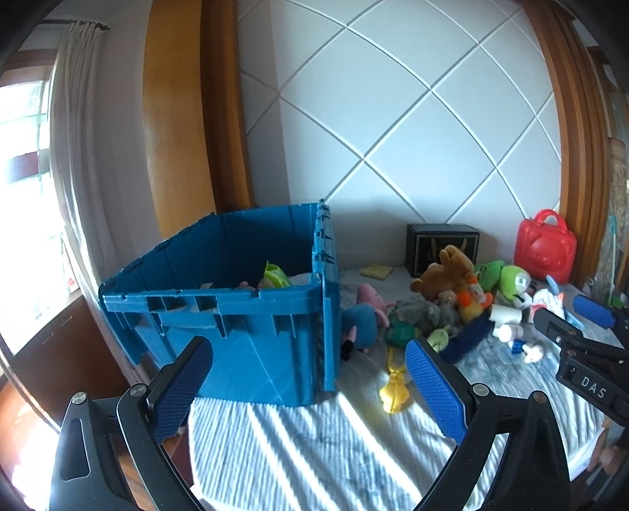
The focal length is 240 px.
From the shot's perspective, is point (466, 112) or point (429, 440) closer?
point (429, 440)

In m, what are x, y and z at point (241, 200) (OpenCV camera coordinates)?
(-0.252, -0.250, 0.836)

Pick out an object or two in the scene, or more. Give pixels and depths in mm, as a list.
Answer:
- blue crate (220, 314): 290 mm

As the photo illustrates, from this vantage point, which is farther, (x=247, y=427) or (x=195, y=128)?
(x=195, y=128)

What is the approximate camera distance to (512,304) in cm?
52.9

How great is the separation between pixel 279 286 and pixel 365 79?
809mm

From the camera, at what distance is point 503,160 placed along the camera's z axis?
0.712 metres

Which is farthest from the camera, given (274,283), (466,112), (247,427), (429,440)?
(466,112)

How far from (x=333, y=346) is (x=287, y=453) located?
0.760 feet

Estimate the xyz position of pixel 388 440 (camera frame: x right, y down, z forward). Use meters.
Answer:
(0.137, 0.302, 0.333)

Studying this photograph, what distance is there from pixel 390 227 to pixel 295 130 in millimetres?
527

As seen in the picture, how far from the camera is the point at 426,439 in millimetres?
315

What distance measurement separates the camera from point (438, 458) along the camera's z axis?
0.899 ft

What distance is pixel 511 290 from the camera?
1.756 feet

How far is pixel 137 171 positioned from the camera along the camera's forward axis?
37.60 inches

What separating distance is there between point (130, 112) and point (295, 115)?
92.3cm

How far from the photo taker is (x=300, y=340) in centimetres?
32.8

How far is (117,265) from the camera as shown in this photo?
1134 mm
